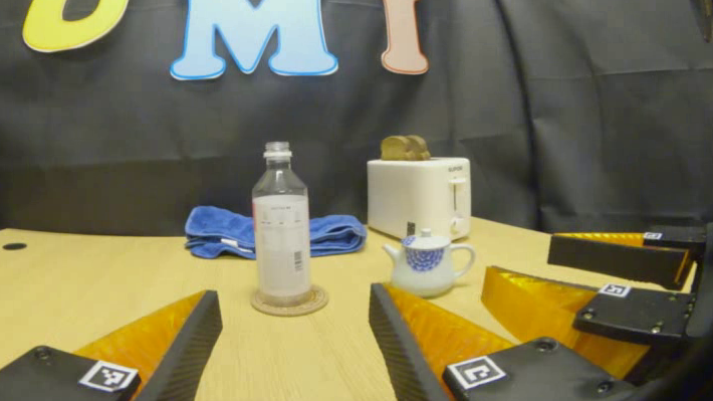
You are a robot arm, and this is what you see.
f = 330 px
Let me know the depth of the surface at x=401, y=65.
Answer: 71.8 centimetres
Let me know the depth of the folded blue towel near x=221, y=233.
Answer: 52.2 centimetres
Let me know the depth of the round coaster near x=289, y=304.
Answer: 34.7 centimetres
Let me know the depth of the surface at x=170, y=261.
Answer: 47.2 centimetres
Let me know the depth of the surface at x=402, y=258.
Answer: 37.7 centimetres
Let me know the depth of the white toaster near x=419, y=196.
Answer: 56.6 centimetres
